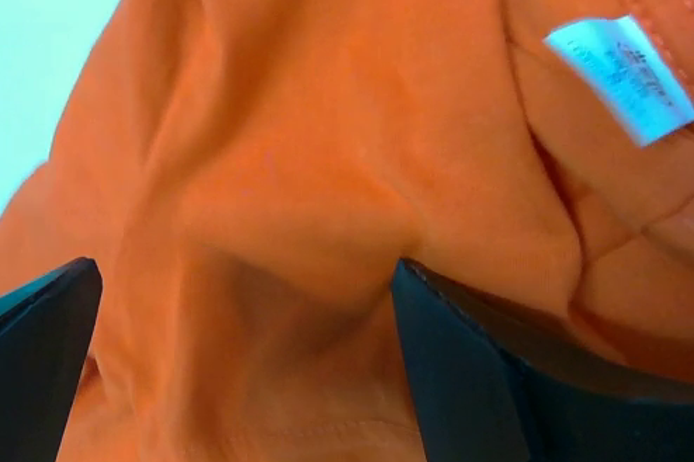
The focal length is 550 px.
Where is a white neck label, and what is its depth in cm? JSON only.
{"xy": [625, 75], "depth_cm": 10.2}
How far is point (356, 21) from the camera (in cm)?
14.1
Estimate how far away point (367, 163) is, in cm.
13.7
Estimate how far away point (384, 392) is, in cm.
14.7
